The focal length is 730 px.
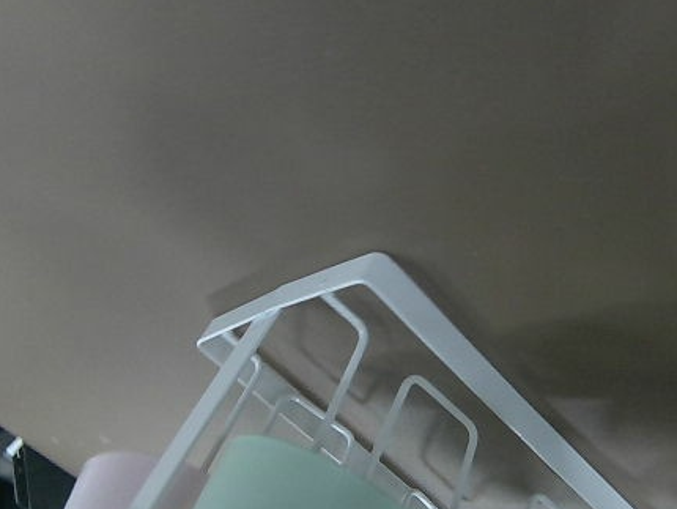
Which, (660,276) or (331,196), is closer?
(660,276)

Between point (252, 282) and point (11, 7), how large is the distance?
0.429ft

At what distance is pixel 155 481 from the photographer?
25.4cm

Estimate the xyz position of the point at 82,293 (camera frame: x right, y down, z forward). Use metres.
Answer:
(-0.136, 0.021, 0.404)

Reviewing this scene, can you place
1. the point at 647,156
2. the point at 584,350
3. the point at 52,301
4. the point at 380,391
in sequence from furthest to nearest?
1. the point at 52,301
2. the point at 380,391
3. the point at 584,350
4. the point at 647,156

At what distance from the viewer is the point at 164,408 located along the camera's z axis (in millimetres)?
478

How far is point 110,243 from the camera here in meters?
0.348

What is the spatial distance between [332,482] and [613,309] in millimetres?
103

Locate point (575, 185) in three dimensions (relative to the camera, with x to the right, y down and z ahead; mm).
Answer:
(65, -19, 198)

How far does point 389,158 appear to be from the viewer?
22.4 cm

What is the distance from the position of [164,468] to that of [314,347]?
0.094 meters

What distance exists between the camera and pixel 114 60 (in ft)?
0.830

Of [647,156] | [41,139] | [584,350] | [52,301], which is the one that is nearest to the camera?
[647,156]

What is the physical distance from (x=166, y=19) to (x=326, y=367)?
17.1 centimetres

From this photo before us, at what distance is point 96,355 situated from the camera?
46.4 cm

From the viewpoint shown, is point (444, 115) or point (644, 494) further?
point (644, 494)

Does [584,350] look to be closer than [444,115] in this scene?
No

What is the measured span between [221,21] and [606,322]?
14.9 centimetres

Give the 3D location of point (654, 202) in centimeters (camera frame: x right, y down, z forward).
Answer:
(8.3, -1.4, 18.9)

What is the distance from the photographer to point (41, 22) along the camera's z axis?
0.256m

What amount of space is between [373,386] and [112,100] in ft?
0.526

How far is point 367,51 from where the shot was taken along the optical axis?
200mm

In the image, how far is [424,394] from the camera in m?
0.316
